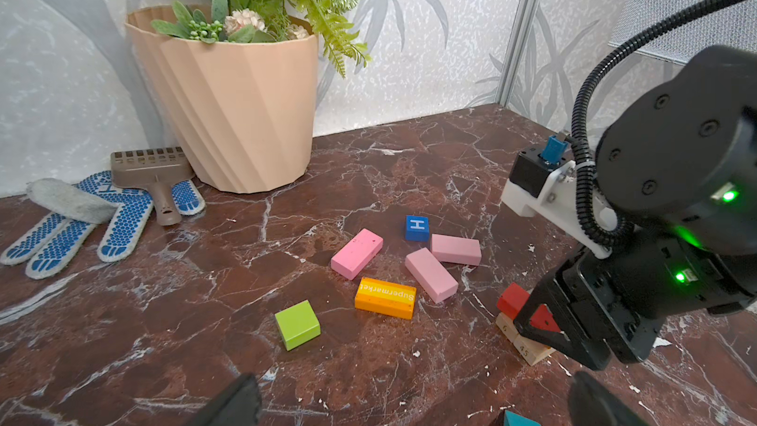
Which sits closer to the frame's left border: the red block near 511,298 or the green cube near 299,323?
the green cube
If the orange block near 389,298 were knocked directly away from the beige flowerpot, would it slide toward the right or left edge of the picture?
right
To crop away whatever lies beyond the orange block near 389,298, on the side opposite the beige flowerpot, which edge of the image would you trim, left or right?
right
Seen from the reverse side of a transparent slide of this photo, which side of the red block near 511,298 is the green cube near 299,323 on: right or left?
right
